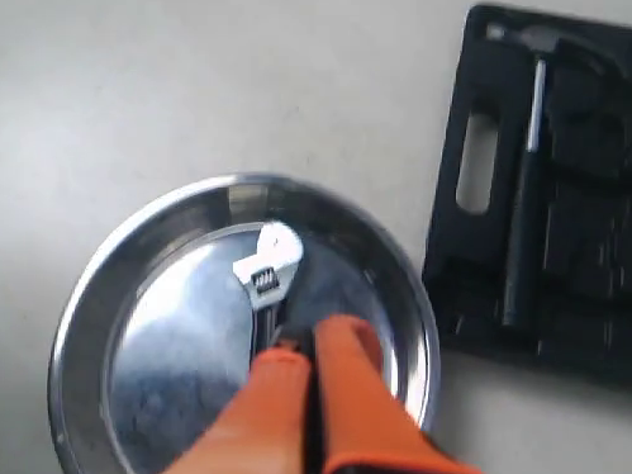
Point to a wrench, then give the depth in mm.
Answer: (267,276), 426 mm
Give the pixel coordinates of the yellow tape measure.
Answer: This image doesn't seem to have a yellow tape measure in it.
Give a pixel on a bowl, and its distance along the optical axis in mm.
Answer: (72,317), 399 mm
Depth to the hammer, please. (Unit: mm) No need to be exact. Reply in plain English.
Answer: It's 448 mm away.
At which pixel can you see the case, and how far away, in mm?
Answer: (454,266), 423 mm
